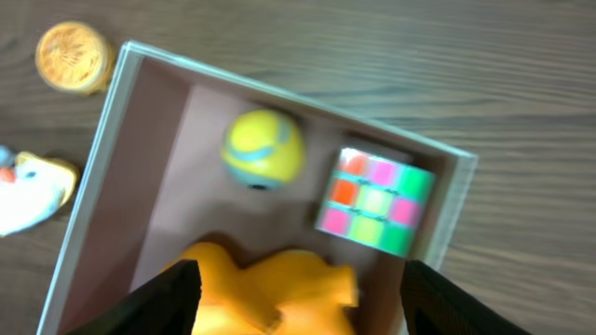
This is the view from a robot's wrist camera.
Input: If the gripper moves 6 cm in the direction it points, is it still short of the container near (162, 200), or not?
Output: yes
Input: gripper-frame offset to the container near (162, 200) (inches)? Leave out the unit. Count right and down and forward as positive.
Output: (-4.5, 2.5, 5.9)
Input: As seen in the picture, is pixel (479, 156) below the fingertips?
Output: no
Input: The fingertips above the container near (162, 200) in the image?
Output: no
